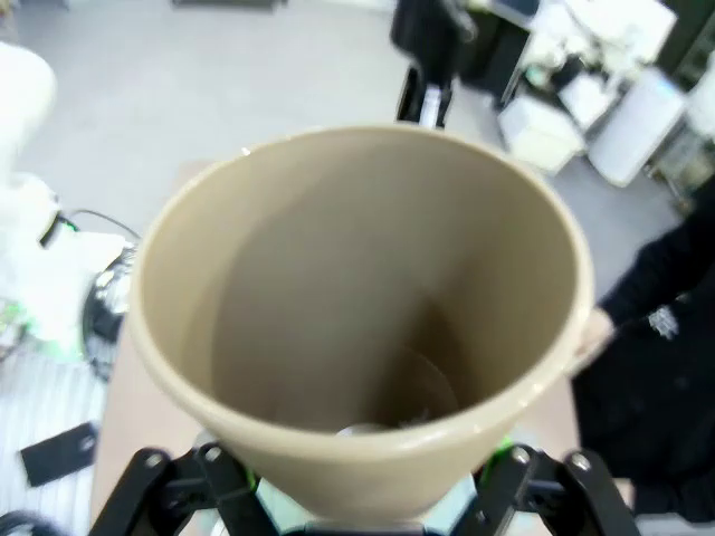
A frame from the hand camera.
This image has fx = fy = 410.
Of the surface at column 62, row 168 and the surface at column 627, row 247, the one sitting further away is the surface at column 627, row 247.
